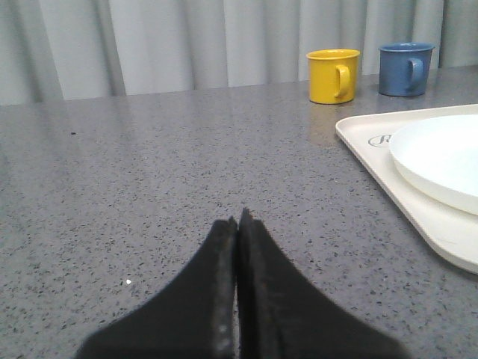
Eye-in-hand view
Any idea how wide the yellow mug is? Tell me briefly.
Measured across, the yellow mug comes to 0.066 m.
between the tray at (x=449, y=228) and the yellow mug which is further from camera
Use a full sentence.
Comparing how far the tray at (x=449, y=228) and the yellow mug are from the camera, the farther is the yellow mug.
